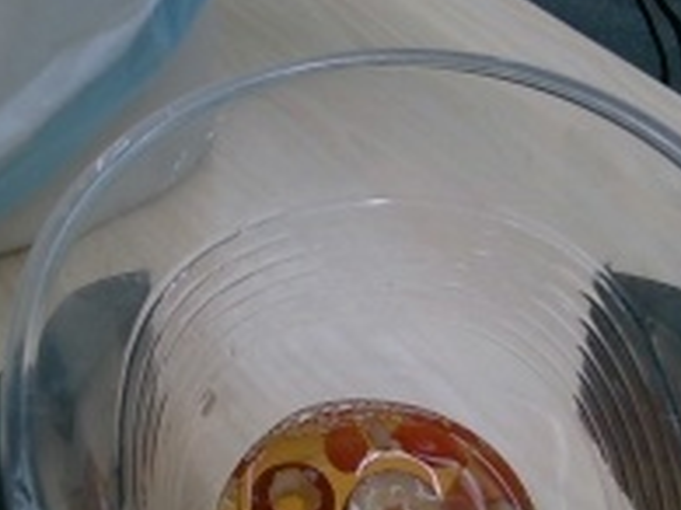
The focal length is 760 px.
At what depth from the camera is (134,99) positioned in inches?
10.41

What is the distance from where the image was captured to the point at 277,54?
409 mm

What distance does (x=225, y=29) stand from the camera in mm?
419

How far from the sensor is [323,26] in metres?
0.430
